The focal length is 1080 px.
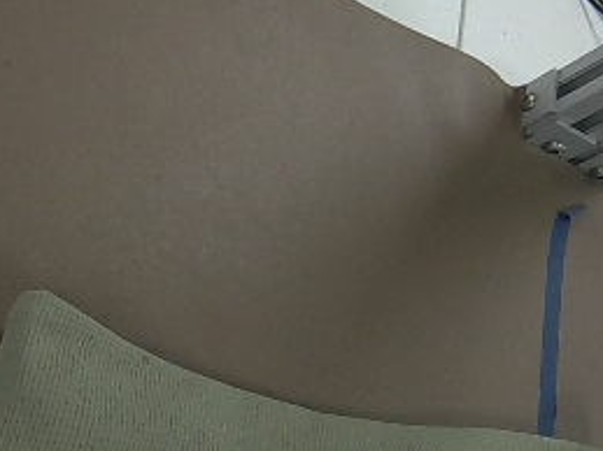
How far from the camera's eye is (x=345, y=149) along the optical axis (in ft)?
1.578

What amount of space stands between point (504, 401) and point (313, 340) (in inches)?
4.00

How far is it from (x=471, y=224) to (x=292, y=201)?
100 millimetres

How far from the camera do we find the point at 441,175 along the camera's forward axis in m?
0.508

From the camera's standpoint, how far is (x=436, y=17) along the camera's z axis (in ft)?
2.329

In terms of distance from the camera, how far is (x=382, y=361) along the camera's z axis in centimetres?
45.3

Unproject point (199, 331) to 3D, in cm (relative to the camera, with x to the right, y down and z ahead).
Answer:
(-3.9, 4.0, 40.8)

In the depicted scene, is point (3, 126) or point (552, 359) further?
point (552, 359)

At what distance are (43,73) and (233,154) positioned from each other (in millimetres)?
85

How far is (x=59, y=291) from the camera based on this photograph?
38.1cm

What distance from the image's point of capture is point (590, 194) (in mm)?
562

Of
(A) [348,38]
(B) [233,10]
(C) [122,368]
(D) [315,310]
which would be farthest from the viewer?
(A) [348,38]

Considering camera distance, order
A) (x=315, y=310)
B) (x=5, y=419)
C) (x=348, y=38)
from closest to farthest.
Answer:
(x=5, y=419) < (x=315, y=310) < (x=348, y=38)

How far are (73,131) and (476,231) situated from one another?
200mm

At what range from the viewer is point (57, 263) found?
38.5 centimetres

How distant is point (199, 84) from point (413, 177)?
112 millimetres

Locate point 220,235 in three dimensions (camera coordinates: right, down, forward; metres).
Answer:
(-0.032, 0.004, 0.428)

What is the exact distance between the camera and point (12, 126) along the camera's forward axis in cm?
39.2

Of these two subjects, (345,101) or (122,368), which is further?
(345,101)

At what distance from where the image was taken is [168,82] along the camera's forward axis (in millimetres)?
438

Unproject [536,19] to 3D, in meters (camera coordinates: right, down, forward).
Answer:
(0.164, -0.144, 0.765)

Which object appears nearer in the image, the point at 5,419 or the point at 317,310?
the point at 5,419
